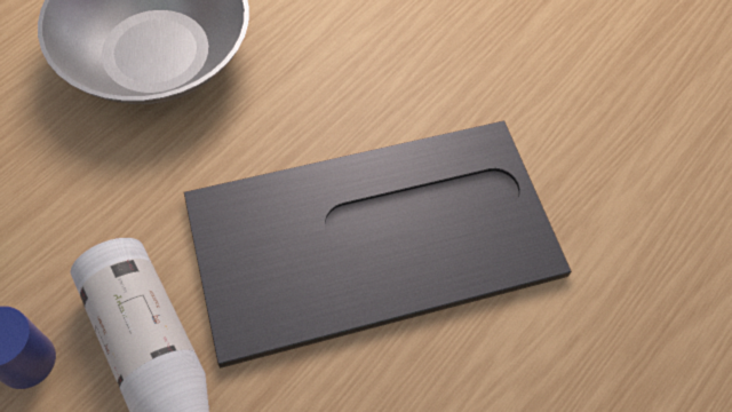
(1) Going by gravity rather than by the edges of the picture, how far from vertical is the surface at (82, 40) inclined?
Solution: 48°.
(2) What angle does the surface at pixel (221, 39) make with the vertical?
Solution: 48°.
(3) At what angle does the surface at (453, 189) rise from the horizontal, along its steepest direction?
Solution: 0°.
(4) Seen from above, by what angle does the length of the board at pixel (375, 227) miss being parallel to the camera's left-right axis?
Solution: 16°.
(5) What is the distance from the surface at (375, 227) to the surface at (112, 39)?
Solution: 9 inches.
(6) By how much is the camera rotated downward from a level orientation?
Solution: 62°.
